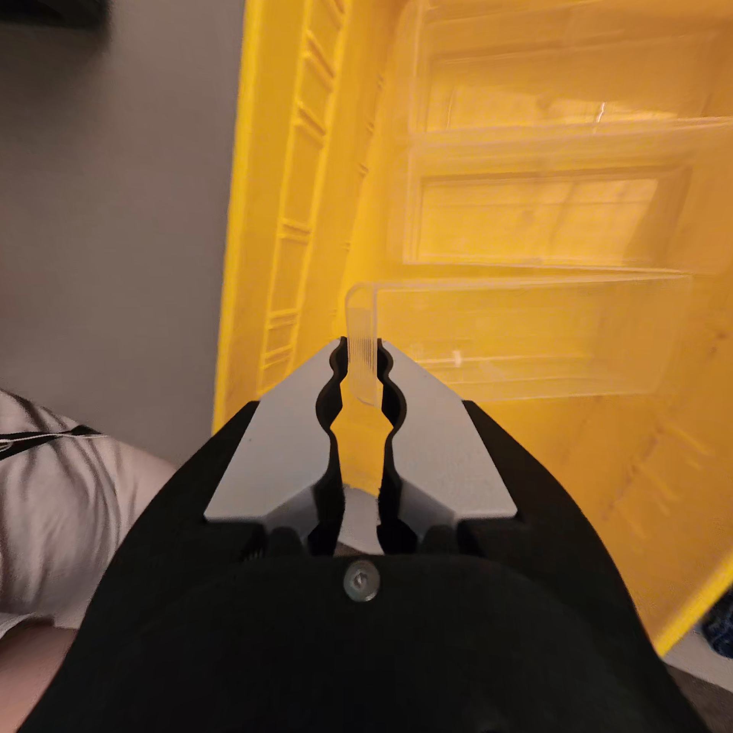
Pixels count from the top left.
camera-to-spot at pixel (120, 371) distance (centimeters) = 31.7
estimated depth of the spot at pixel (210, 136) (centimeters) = 22.4
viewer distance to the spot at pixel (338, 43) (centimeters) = 14.3
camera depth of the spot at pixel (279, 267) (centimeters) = 15.6
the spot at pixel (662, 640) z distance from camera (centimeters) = 11.9
